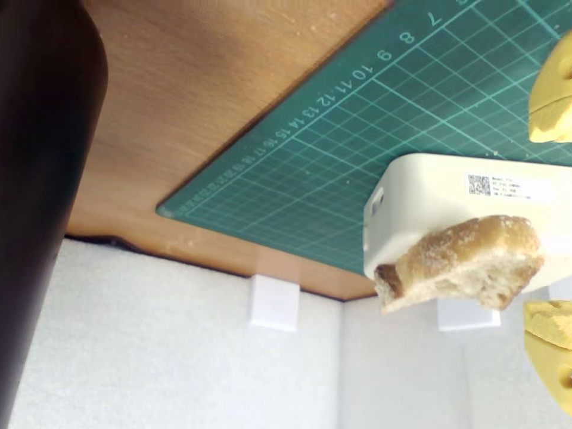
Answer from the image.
Query: which is nearer, point (187, 220) or point (311, 189)
Tell me briefly.
Result: Point (311, 189) is in front.
Query: depth of point (301, 184)
Answer in m. Tell me briefly.
Result: Around 0.348 metres.
Query: Distance of point (404, 359) from the lens (m)? Tell me briefly.
Result: 0.568 metres.
Query: I want to know how far point (556, 182) is from the camera. Answer in m. Tell me briefly.
Result: About 0.289 metres.
Query: What depth would a depth sensor at the camera report for point (435, 143) (m)? Tell me briefly.
Result: About 0.283 metres.
Query: In this picture, how far from the camera is point (489, 190) (m)? Tell me briefly.
Result: Looks like 0.282 metres.
